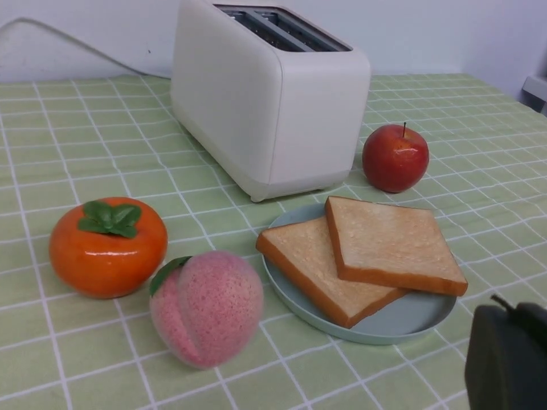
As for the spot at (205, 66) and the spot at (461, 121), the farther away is the spot at (461, 121).
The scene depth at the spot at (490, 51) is 1136 millimeters.
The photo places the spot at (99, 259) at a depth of 379 millimeters.
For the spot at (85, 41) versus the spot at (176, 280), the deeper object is the spot at (85, 41).
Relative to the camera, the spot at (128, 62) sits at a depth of 782 millimeters.
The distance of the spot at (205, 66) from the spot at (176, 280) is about 287 millimeters.
